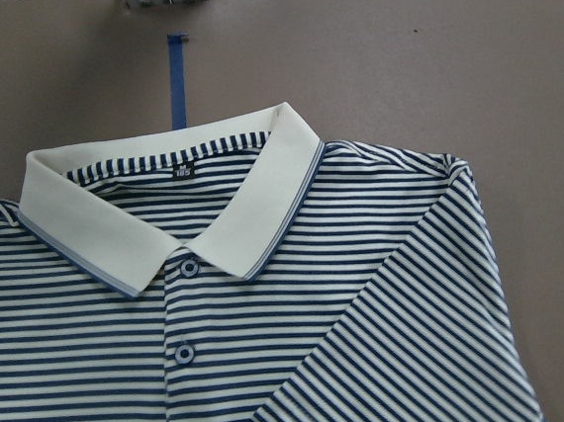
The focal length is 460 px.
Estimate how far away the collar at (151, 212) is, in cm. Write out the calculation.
Actual size ≈ 17.0 cm
Opposite edges: (37, 235), (311, 182)
Apparent size = √((311 − 37)² + (235 − 182)²) = 279 px
Distance from the camera = focal length × actual size / apparent size = 460 × 17.0 / 279 = 28.0 cm
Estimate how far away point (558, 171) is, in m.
0.319
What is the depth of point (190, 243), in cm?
28.1
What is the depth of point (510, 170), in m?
0.318
